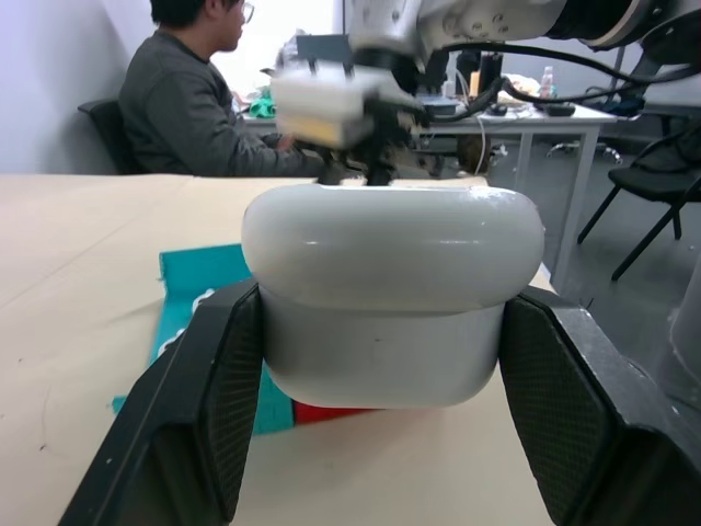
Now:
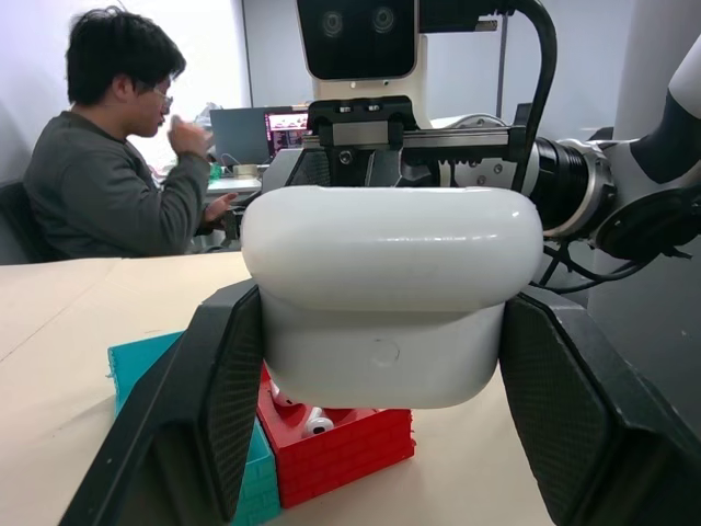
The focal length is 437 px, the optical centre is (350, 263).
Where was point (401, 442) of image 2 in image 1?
hidden
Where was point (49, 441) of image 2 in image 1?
[103, 330]
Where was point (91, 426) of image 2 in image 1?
[139, 323]
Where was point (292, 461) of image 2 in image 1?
hidden
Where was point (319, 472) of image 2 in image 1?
hidden
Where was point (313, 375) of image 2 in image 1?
moved
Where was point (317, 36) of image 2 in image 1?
out of view
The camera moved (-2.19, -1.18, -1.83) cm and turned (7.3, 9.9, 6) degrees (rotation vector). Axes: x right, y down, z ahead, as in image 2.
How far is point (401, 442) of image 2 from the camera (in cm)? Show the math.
In image 1: hidden, so can't triangulate
Estimated depth ≈ 26.6 cm
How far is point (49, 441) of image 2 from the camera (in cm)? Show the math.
In image 1: (103, 330)
Lens distortion: small
With the camera's turn undone = (103, 330) rotated by (-7.3, -9.9, -6) degrees = (-7, 435)
Parallax in x = -7 - 49 = -56 px
Pixels from centre = -7 - 350 = -357 px
Depth = (focal length · move right - pixels from centre · move ahead) / parallax = (437 · (-2.19) - (-357) · (-1.83)) / (-56) = (-957.03 - 653.31) / (-56) = -1610.34 / (-56) = 28.8 cm
